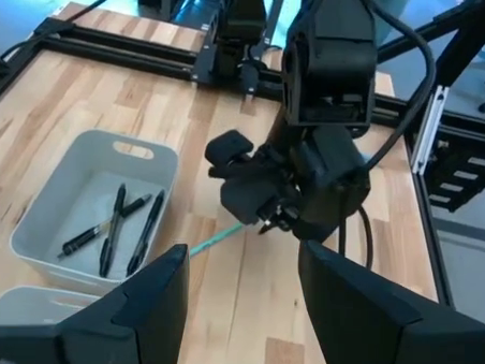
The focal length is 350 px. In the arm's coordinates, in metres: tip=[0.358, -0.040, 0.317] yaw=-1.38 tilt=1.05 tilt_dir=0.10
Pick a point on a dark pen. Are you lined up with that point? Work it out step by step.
Dark pen: pixel (141, 247)
Where the gripper would land if it went straight down: below the image
Error right in the image: about -0.054 m
Error up in the image: about 0.180 m
Image right, in the arm's axes = (cos(yaw), sin(yaw)) = (cos(-1.38), sin(-1.38)) = (0.190, -0.982)
Image up, in the arm's axes = (-sin(yaw), cos(yaw)) = (0.982, 0.190)
Move = error right * image right + error up * image up = -0.054 * (0.190, -0.982) + 0.180 * (0.982, 0.190) = (0.167, 0.087) m
New position = tip + move = (0.358, -0.040) + (0.167, 0.087) = (0.525, 0.047) m
Length of the move = sqrt(0.167^2 + 0.087^2) = 0.188 m
Lined up (within 0.02 m)? 0.188 >= 0.02, so no
